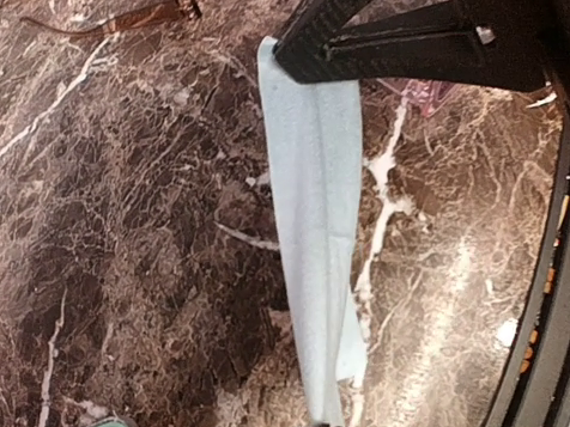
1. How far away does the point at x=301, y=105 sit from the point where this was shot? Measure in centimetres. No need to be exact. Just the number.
13
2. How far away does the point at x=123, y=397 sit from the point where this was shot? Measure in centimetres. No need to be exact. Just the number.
19
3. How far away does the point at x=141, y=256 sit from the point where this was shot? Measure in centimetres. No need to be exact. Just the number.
22
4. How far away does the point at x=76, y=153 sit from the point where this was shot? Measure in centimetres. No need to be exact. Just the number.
24
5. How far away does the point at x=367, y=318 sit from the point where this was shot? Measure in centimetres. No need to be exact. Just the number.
21
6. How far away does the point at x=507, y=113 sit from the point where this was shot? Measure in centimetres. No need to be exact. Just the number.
25
